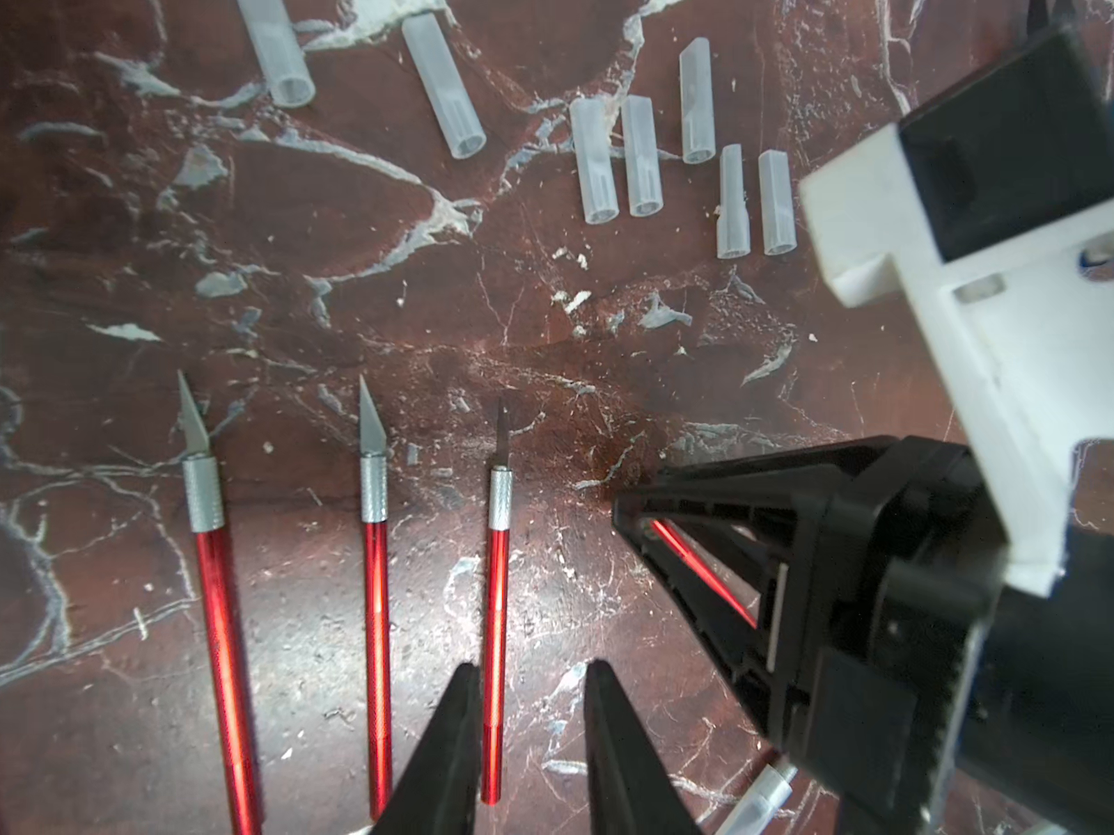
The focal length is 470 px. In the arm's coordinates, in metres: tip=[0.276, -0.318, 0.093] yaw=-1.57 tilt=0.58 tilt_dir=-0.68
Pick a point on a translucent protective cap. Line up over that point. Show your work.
Translucent protective cap: pixel (423, 36)
Spot straight below the gripper: (448, 561)
Error right in the image ≈ -0.008 m
Error up in the image ≈ 0.165 m
Image right, in the arm's axes = (cos(yaw), sin(yaw)) = (cos(-1.57), sin(-1.57)) = (0.001, -1.000)
Image up, in the arm's axes = (-sin(yaw), cos(yaw)) = (1.000, 0.001)
Move = error right × image right + error up × image up = -0.008 × (0.001, -1.000) + 0.165 × (1.000, 0.001) = (0.165, 0.008) m
Goal = tip + move = (0.276, -0.318) + (0.165, 0.008) = (0.441, -0.310) m
Distance to move = √(0.165² + 0.008²) = 0.165 m
Already lined up (within 0.02 m)? 0.165 ≥ 0.02, so no
